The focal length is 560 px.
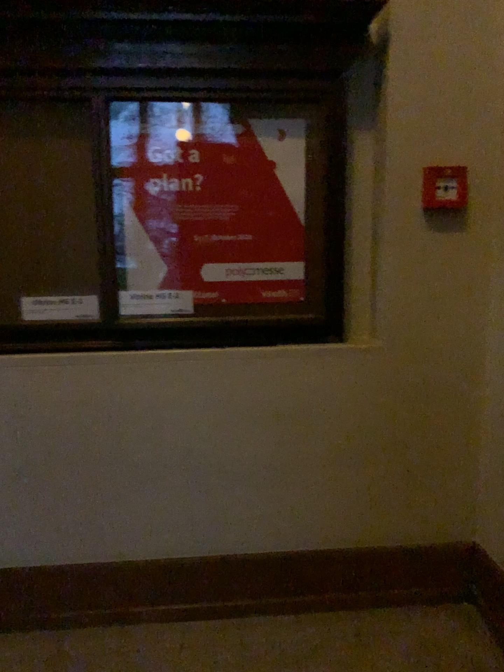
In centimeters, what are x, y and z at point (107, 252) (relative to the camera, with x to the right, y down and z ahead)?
(-49, -26, 191)

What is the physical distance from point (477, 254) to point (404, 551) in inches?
43.3

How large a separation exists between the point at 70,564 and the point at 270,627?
2.40 ft

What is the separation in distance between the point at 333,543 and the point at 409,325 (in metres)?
0.84

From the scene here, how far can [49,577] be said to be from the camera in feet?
6.39

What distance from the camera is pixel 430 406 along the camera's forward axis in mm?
1975

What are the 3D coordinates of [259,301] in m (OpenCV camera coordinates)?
(0.03, -0.09, 1.96)

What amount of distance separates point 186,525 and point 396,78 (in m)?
1.68

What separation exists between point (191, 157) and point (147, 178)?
0.17m

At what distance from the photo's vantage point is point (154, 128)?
1869 mm

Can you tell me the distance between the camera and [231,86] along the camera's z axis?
1.80 metres

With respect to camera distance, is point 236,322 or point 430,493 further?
point 430,493

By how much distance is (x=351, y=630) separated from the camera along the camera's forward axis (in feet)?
6.22

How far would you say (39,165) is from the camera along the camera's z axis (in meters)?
1.87

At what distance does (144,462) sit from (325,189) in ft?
3.67

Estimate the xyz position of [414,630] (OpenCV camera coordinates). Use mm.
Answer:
(558, 1027, 1893)

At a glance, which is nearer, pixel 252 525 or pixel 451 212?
pixel 451 212

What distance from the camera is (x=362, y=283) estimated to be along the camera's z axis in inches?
80.3

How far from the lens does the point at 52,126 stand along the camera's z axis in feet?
6.07

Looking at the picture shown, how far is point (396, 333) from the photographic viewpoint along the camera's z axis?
1.92m
